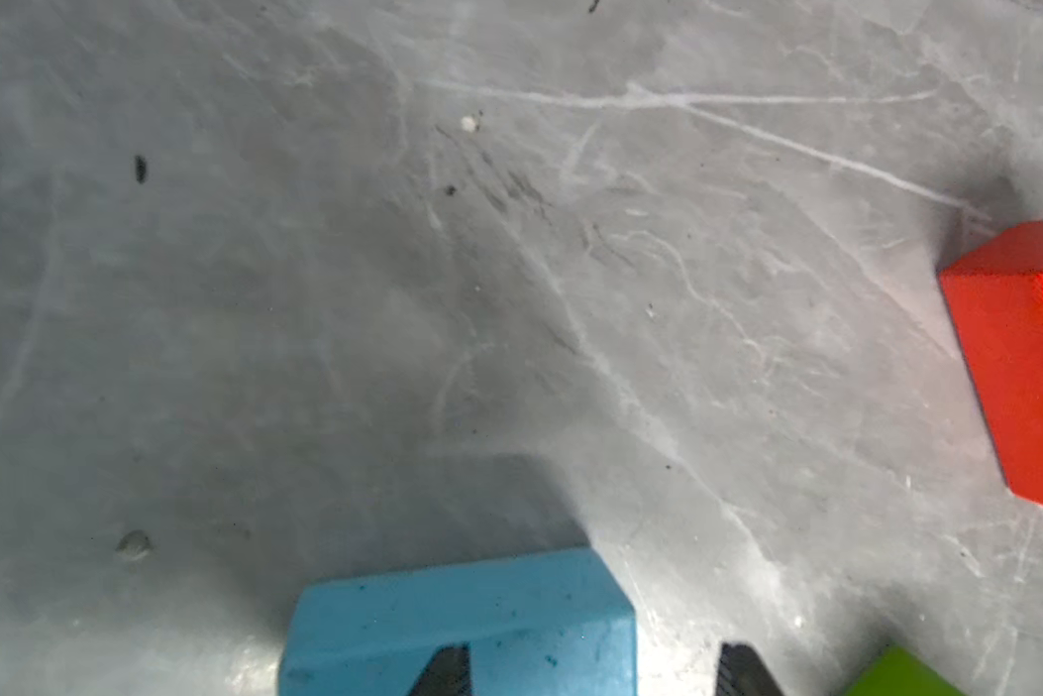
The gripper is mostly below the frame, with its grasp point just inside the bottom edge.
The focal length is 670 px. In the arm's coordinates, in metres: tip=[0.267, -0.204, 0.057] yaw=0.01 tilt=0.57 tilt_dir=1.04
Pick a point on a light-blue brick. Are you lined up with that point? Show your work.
Light-blue brick: at (540, 615)
Going straight down, the gripper lands at: (584, 621)
Error right in the image ~ -0.007 m
Error up in the image ~ 0.000 m
Image right, in the arm's axes = (cos(yaw), sin(yaw)) = (cos(0.01), sin(0.01)) = (1.000, 0.010)
Image up, in the arm's axes = (-sin(yaw), cos(yaw)) = (-0.010, 1.000)
Move = error right * image right + error up * image up = -0.007 * (1.000, 0.010) + 0.000 * (-0.010, 1.000) = (-0.007, 0.000) m
Goal = tip + move = (0.267, -0.204) + (-0.007, 0.000) = (0.260, -0.204) m
Distance to move = sqrt((-0.007)**2 + 0.000**2) = 0.007 m
Lined up (within 0.02 m)? 0.007 < 0.02, so yes
